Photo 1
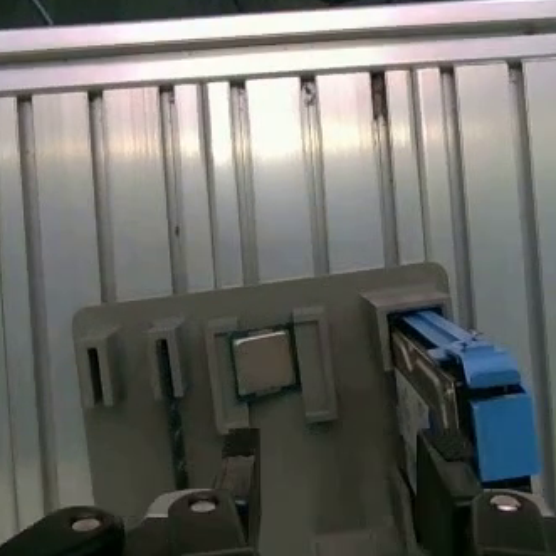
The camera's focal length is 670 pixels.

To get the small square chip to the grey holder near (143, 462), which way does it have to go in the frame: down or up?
down
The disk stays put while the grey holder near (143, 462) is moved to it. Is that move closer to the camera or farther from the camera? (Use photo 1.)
closer
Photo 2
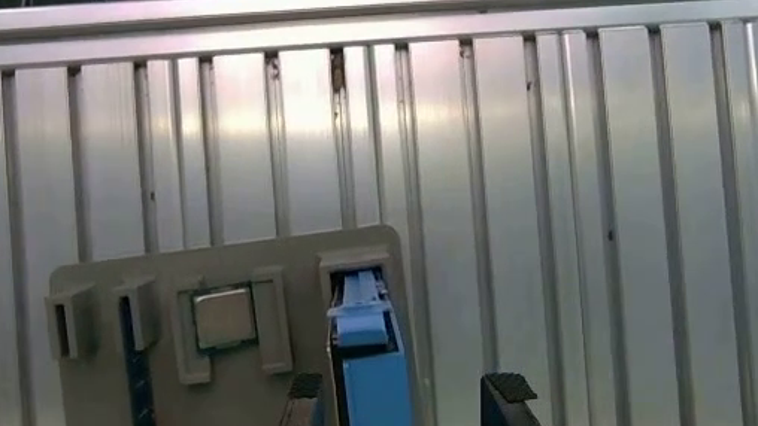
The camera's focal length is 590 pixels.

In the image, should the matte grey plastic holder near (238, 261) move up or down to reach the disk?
down
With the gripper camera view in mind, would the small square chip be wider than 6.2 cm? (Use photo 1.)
No.
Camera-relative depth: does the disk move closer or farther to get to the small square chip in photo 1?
farther
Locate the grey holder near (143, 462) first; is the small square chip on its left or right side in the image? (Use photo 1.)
right
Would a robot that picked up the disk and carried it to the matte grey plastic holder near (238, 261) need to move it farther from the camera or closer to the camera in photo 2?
farther
